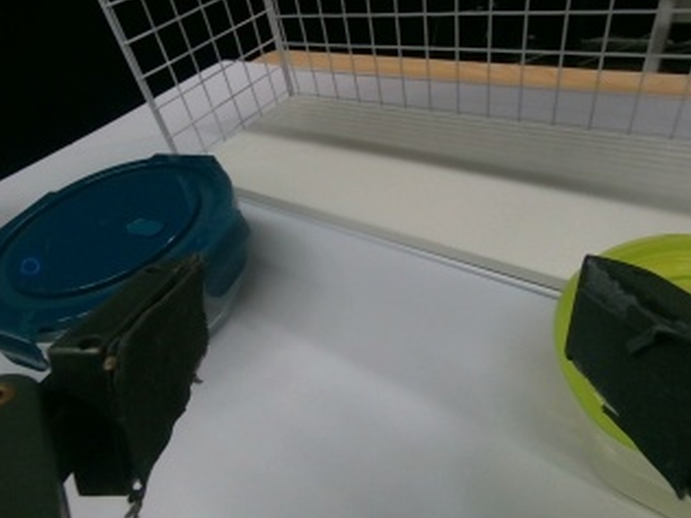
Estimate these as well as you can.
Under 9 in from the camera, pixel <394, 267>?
No
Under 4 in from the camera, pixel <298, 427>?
No
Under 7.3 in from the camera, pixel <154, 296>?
Yes
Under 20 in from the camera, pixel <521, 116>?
Yes
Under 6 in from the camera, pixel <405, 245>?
No
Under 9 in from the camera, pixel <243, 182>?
No
